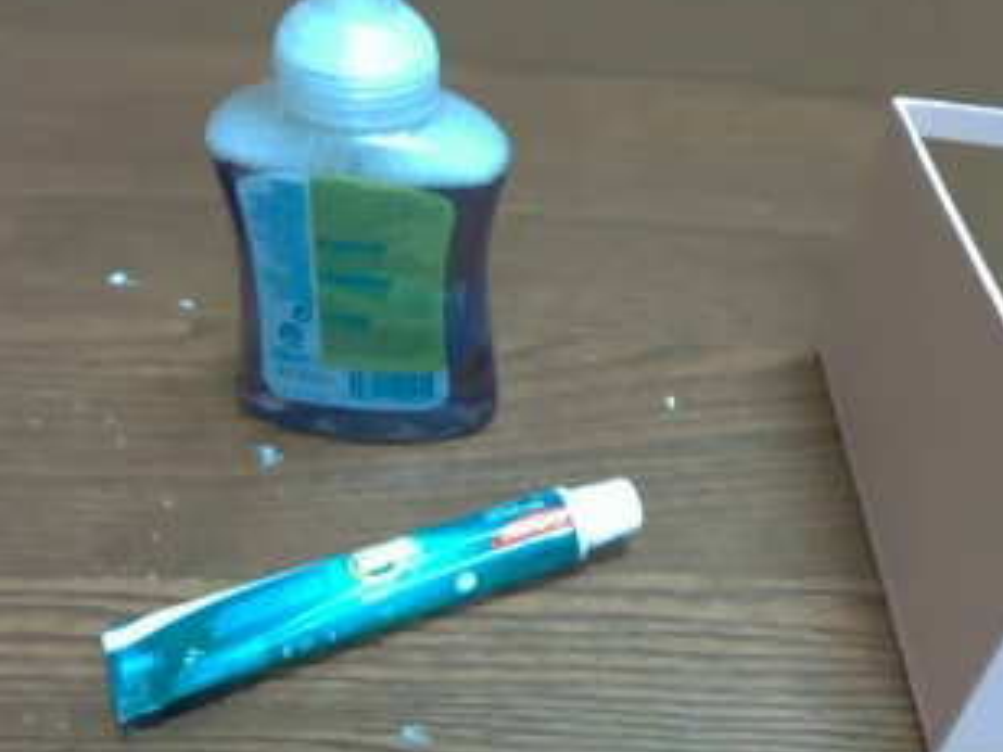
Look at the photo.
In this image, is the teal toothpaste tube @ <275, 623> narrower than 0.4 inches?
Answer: Nope
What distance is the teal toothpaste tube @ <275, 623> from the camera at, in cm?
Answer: About 27.0 centimetres
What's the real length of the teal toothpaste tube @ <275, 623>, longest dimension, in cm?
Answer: About 14.6 centimetres
